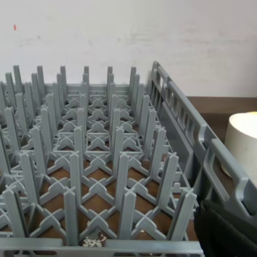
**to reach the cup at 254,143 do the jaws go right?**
Yes.

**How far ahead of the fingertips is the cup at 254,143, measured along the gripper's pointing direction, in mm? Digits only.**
185

